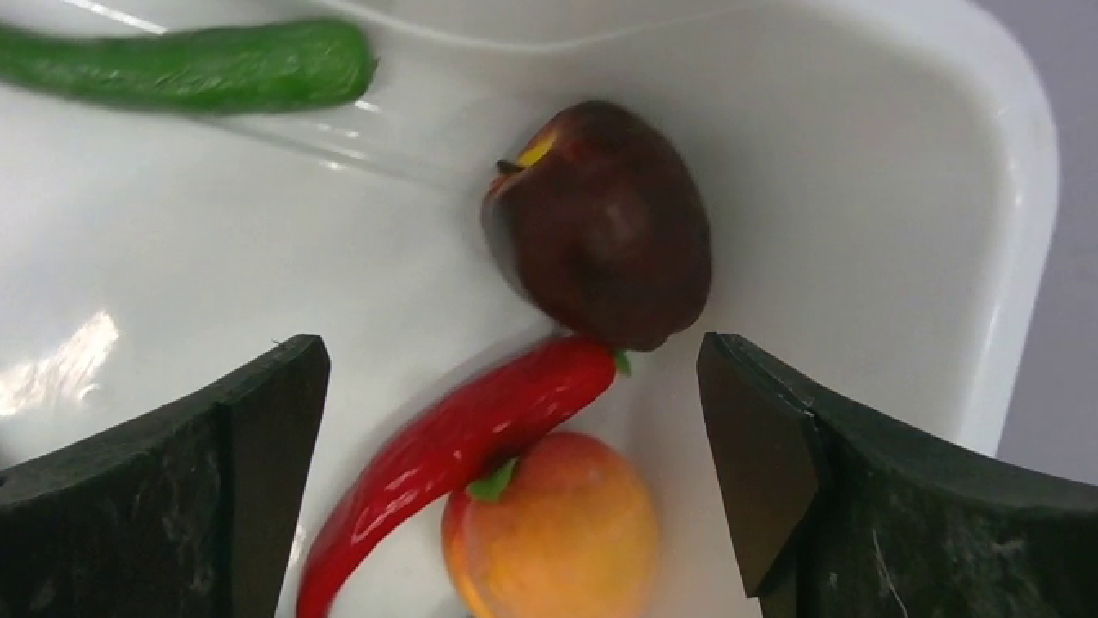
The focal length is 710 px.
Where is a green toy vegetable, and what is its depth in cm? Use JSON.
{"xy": [278, 67], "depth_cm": 21.2}
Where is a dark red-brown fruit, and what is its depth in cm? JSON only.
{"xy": [595, 223], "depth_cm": 21.0}
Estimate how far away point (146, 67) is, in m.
0.204
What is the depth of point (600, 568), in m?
0.221
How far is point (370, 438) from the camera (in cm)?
26.1
